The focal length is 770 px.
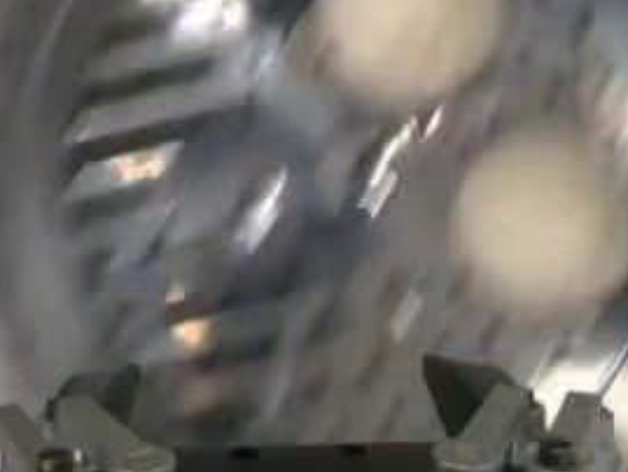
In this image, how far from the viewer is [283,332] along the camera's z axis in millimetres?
326

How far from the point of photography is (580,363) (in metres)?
0.335

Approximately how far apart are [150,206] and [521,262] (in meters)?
0.150

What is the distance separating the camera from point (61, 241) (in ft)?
1.018

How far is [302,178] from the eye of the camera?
1.078 feet

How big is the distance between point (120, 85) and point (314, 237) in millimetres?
104

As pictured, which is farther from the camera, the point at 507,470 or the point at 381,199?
the point at 381,199

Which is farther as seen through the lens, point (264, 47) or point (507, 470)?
point (264, 47)

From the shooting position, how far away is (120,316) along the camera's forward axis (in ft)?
1.032

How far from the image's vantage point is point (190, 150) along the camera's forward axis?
0.322m

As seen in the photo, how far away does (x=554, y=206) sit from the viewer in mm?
294

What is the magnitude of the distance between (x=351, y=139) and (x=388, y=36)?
2.09 inches

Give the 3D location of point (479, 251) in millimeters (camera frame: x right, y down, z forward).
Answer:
(65, 6, 309)

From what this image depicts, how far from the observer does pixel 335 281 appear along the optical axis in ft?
1.082

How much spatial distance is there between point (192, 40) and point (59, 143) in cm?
7.1

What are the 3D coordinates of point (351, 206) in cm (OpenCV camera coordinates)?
(1.5, -1.3, 33.1)

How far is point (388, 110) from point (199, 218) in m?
0.094

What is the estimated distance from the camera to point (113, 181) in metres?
0.316

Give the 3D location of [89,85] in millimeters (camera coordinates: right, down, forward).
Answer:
(-94, -63, 314)

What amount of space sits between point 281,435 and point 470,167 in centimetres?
14.0
